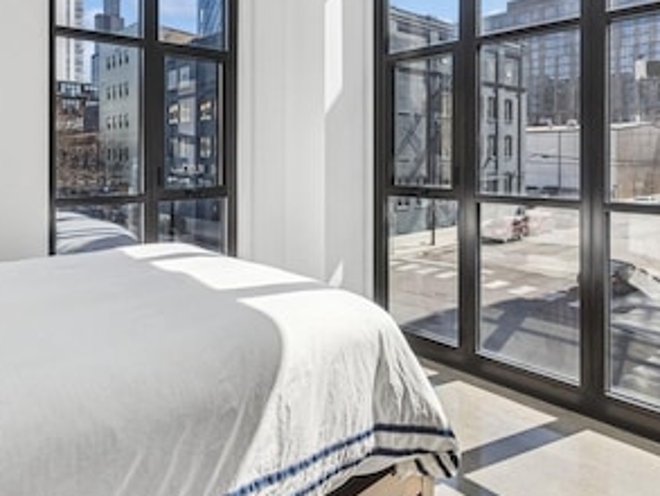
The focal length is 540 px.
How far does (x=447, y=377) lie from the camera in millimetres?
3660

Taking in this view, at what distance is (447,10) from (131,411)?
320cm

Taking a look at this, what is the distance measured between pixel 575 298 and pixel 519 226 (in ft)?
1.50

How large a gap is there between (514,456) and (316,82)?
2.34 metres

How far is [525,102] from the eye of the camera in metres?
3.33

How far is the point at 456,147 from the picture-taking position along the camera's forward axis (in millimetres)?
3587

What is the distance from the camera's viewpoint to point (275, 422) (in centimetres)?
150

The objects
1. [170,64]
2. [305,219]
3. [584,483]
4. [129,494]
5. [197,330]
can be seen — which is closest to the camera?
[129,494]

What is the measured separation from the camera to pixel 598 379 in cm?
322

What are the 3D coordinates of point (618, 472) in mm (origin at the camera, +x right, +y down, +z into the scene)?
(1112, 876, 2779)

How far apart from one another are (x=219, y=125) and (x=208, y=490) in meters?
2.64

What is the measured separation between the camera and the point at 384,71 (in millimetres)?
3843

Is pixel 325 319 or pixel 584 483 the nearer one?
pixel 325 319

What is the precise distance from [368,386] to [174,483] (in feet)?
2.37

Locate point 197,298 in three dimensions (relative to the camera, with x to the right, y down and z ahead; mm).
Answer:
(-457, 162, 1807)

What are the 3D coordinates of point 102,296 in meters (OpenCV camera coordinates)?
(-0.79, 0.17, 1.78)

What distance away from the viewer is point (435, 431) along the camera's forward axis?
6.56 feet

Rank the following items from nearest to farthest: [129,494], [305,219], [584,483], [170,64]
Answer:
1. [129,494]
2. [584,483]
3. [170,64]
4. [305,219]

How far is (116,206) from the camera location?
3029mm

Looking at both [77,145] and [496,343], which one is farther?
[496,343]

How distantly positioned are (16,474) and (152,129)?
2.48 meters

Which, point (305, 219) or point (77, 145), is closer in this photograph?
point (77, 145)

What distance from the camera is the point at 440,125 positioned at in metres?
3.69
